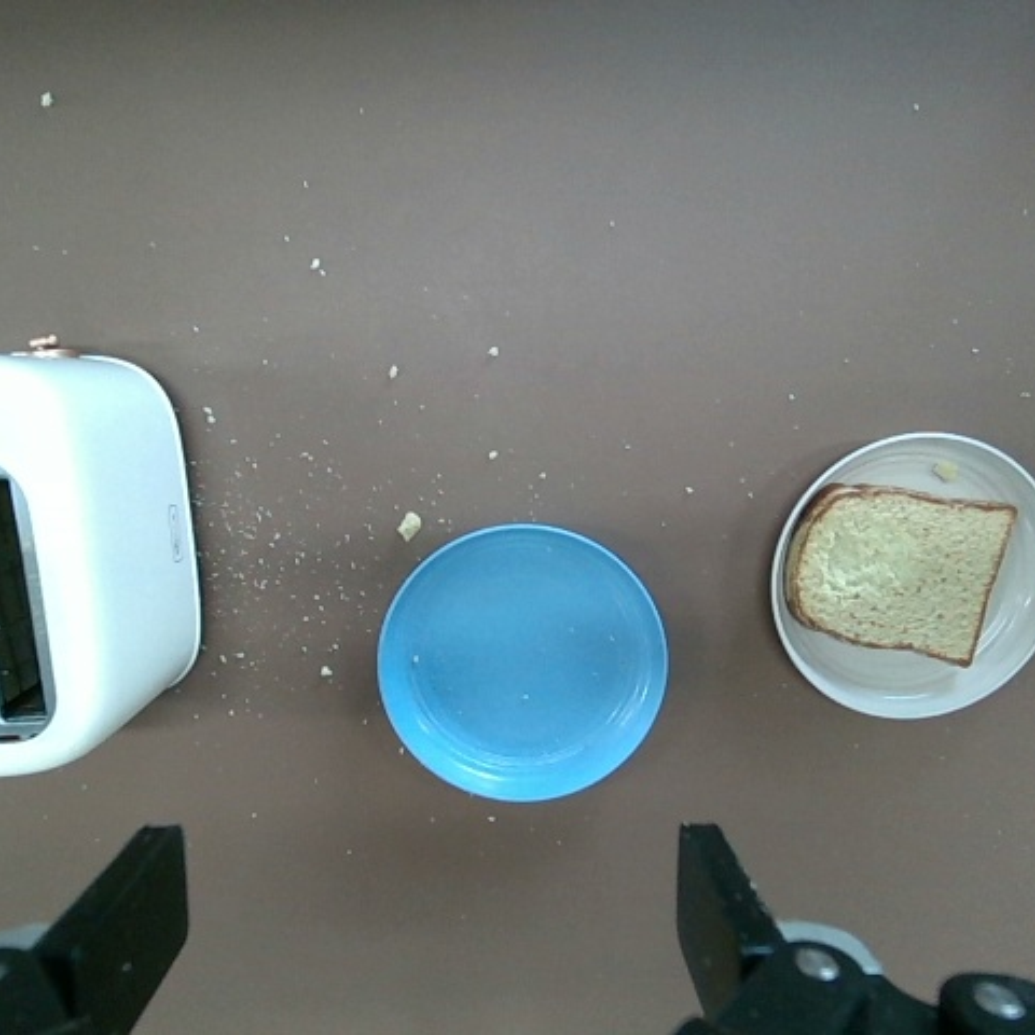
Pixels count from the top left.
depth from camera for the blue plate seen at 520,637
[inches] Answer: About 23.0 in from the camera.
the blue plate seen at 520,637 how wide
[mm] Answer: About 196 mm.
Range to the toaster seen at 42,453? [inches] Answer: Depth: 16.2 in.
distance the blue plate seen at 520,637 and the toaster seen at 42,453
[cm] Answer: It comes to 31.9 cm.
